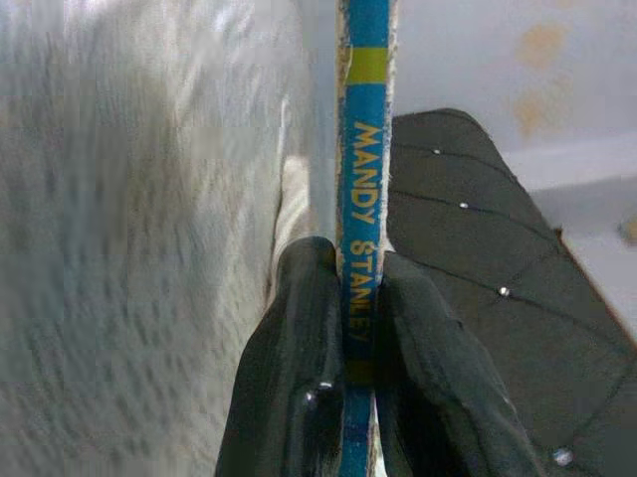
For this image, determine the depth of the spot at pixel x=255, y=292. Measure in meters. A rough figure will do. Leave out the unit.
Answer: 0.32
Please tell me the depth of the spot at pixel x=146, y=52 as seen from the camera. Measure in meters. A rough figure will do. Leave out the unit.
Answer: 0.19
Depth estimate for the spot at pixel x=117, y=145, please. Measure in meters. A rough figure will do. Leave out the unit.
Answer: 0.16
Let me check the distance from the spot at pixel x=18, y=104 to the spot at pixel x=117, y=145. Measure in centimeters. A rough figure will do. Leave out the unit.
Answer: 4
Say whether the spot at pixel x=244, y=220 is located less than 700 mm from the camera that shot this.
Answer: yes
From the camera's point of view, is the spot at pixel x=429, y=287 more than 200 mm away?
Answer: no
